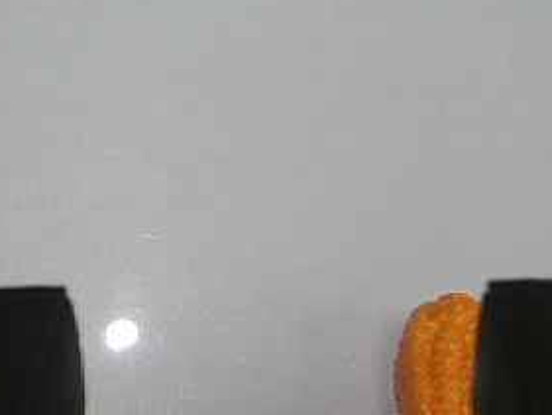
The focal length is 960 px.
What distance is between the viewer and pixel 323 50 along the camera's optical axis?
51.8cm

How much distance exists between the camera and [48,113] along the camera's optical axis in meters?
0.497

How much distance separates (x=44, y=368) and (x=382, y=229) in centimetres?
35.4

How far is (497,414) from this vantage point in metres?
0.106

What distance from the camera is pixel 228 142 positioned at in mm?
480

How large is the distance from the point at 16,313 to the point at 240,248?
1.099 ft

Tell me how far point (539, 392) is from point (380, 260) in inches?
13.32

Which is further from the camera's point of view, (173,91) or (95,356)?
(173,91)

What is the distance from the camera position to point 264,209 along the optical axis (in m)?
0.454

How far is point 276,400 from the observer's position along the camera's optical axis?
1.301 ft

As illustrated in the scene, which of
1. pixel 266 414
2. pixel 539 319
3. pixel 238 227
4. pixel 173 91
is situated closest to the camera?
pixel 539 319

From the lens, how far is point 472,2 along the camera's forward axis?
53.7 centimetres

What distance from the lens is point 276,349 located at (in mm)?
410

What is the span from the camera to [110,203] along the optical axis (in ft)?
1.505

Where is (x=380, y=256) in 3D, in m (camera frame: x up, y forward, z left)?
(-0.021, 0.436, -0.046)

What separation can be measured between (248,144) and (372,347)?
0.124 meters

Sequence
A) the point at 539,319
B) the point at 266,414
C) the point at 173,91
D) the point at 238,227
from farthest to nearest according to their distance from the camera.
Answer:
1. the point at 173,91
2. the point at 238,227
3. the point at 266,414
4. the point at 539,319

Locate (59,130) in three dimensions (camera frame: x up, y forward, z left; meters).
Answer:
(0.039, 0.489, 0.110)

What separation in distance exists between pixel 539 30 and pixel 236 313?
235mm

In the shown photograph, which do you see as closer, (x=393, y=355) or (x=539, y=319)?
(x=539, y=319)

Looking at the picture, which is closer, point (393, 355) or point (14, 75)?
point (393, 355)

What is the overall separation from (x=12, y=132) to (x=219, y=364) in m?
0.171

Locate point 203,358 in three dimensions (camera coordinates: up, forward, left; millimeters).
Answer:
(-62, 409, 30)
